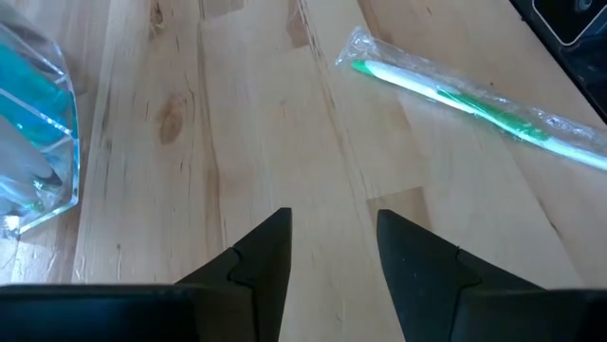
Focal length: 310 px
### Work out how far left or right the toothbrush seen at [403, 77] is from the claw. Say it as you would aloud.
Right five centimetres.

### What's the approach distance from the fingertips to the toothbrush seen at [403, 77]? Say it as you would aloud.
Ten centimetres.

